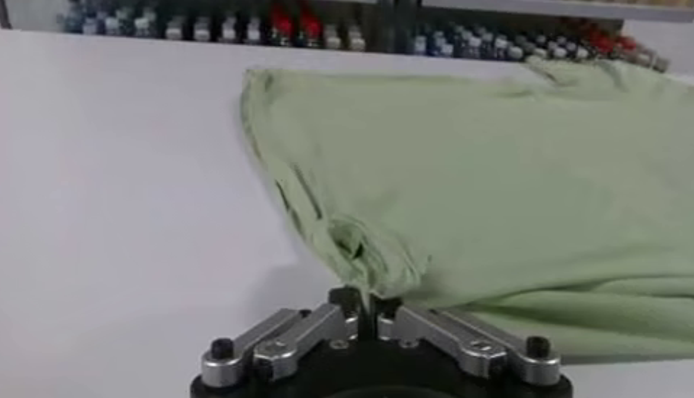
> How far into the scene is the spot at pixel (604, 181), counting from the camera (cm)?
Around 33.9 cm
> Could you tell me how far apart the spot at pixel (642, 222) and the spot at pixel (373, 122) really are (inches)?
Around 8.0 in
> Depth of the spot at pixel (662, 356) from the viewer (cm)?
Around 23.8 cm
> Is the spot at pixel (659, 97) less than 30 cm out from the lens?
No
